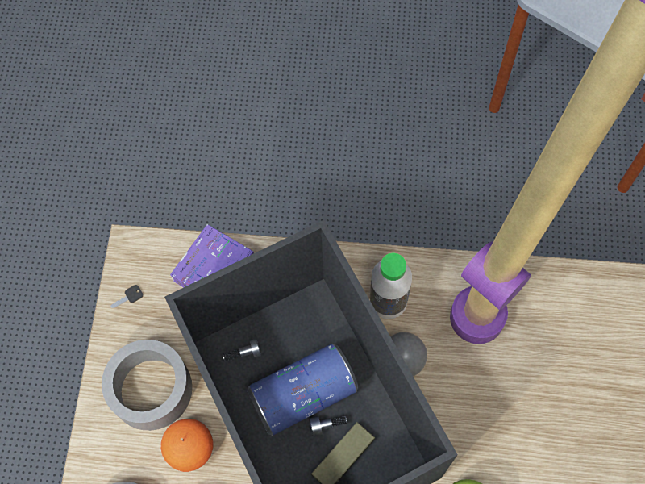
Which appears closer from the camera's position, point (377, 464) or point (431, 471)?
point (431, 471)

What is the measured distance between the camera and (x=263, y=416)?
1.059m

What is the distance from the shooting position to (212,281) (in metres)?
1.014

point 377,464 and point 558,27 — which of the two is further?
point 558,27

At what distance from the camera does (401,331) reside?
116.2cm

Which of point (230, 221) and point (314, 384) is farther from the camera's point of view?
point (230, 221)

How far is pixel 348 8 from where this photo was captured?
8.103 feet

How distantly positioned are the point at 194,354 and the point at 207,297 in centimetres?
8.9

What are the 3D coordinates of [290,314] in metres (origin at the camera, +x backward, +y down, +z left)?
(-1.171, 0.093, 0.041)

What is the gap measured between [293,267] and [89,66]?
152.4 cm

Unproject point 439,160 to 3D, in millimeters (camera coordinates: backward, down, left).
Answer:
(-2285, -204, -296)

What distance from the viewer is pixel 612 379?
1.133 m

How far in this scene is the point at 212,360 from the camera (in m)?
1.149

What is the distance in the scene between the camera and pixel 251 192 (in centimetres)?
226.2

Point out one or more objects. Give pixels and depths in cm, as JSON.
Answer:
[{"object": "bolt", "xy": [244, 351], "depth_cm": 113.6}, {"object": "key", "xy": [130, 296], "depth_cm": 118.5}]

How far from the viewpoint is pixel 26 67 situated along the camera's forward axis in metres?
2.418

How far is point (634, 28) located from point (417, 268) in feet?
1.899

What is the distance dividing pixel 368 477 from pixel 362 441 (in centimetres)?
4.3
